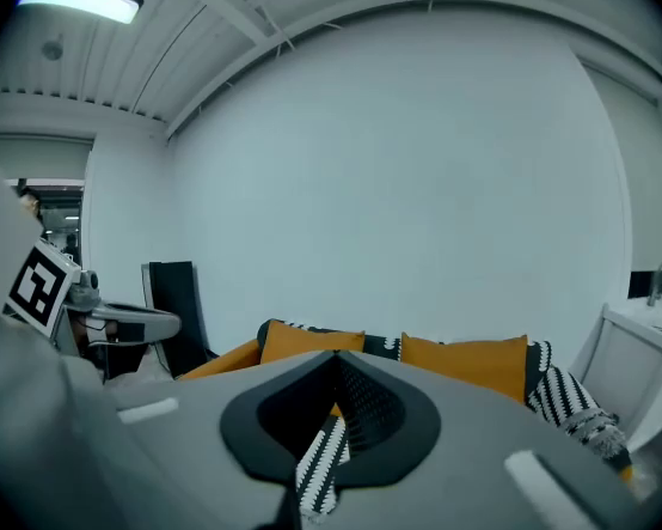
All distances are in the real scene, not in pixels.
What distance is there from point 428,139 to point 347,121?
42.1 centimetres

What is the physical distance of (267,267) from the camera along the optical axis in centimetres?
101.1

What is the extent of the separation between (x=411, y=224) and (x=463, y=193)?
0.27m

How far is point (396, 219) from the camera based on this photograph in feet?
2.48

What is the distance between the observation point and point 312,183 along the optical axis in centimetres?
88.6

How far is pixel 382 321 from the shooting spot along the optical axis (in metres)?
0.80

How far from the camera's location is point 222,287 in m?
1.16

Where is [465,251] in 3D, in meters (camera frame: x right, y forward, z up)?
(0.574, 0.658, 0.060)

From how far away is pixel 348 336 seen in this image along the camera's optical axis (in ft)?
2.42

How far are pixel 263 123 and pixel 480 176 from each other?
127.2cm

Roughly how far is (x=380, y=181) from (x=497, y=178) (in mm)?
544

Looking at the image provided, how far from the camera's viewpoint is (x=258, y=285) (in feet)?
3.41

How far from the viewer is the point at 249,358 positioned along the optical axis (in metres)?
0.93

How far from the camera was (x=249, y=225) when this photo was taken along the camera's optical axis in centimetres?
104.1

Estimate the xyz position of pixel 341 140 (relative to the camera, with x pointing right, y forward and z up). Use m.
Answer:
(0.045, 0.819, 0.634)

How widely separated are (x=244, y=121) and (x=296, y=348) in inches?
58.64

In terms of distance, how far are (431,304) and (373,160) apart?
714 millimetres

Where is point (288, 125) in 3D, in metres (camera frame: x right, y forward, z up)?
(-0.261, 0.919, 0.833)

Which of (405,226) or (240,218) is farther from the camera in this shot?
(240,218)

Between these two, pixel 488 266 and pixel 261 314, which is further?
pixel 261 314

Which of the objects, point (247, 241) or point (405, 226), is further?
point (247, 241)
